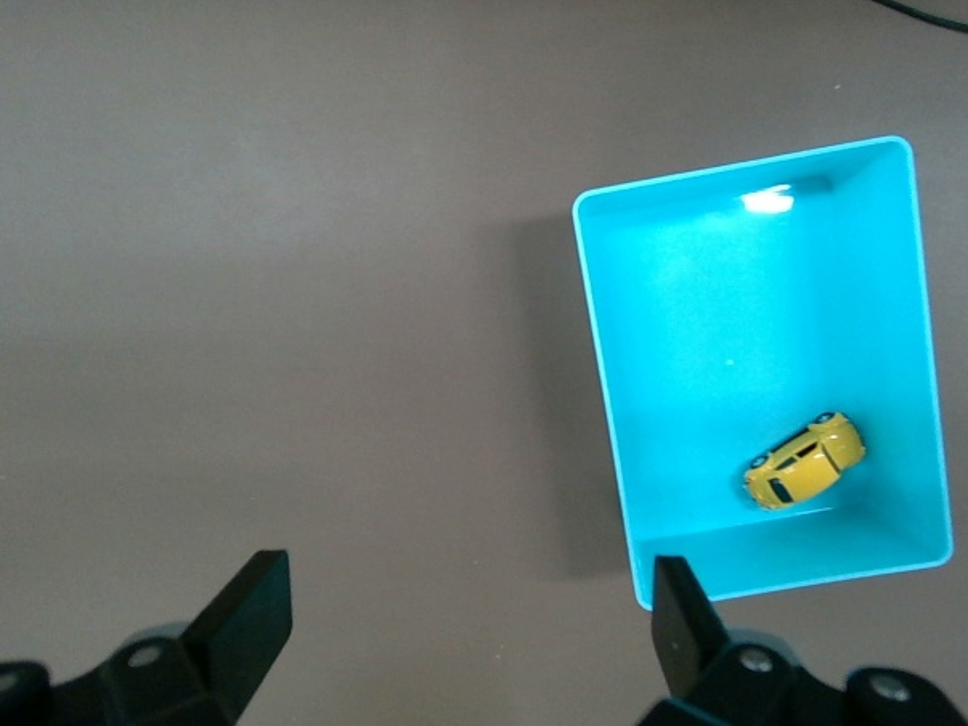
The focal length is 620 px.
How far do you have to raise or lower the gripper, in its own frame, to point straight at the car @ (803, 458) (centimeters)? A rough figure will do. 8 cm down
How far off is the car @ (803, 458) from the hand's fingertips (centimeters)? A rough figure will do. roughly 44 cm
